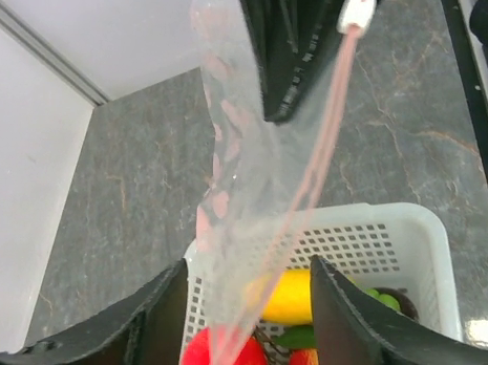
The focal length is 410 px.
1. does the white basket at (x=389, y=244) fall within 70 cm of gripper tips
Yes
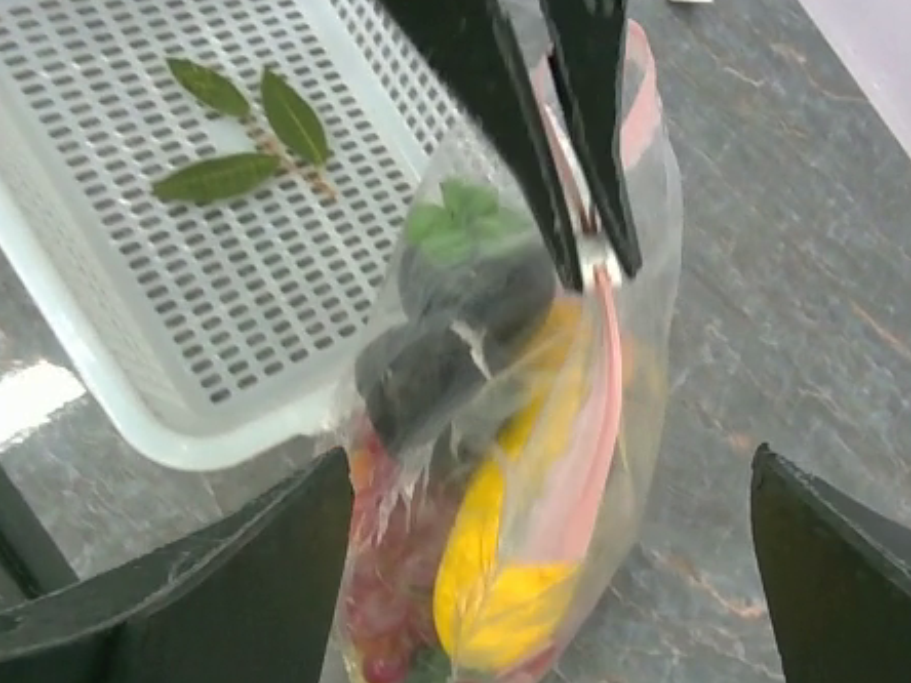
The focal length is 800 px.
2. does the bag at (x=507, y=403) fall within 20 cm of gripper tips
Yes
